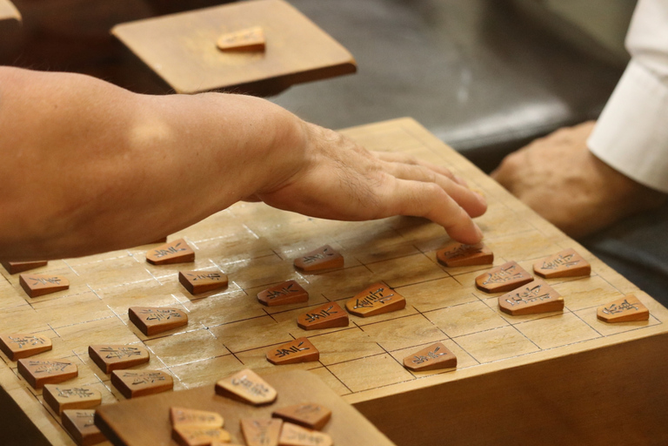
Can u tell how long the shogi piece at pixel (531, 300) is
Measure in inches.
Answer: About 1.1 inches.
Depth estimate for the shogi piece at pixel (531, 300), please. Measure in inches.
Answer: I'd estimate 22.2 inches.
